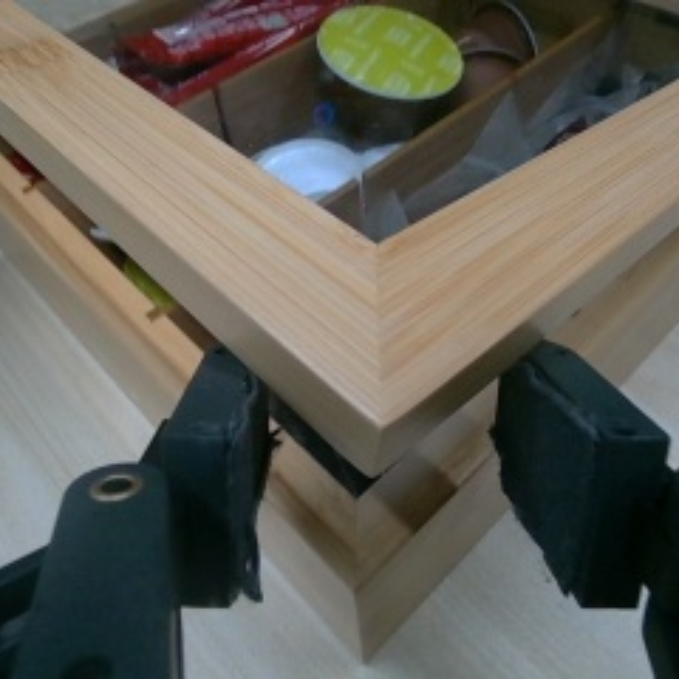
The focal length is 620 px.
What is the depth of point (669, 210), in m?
0.099
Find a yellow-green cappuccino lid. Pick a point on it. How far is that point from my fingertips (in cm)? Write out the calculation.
Where the fingertips would meet: pixel (378, 374), depth ~ 11.2 cm
Yellow-green cappuccino lid: pixel (386, 49), depth ~ 21.7 cm
Ahead = object depth - fingertip depth = 21.7 - 11.2 = 10.5 cm
Right of the fingertips ~ 1.1 cm
Down from the fingertips ~ -10.9 cm
Total distance = sqrt(ahead**2 + right**2 + down**2) = sqrt(10.5**2 + 1.1**2 + (-10.9)**2) = 15.2 cm
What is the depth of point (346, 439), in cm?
7.5
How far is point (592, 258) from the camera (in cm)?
8.9
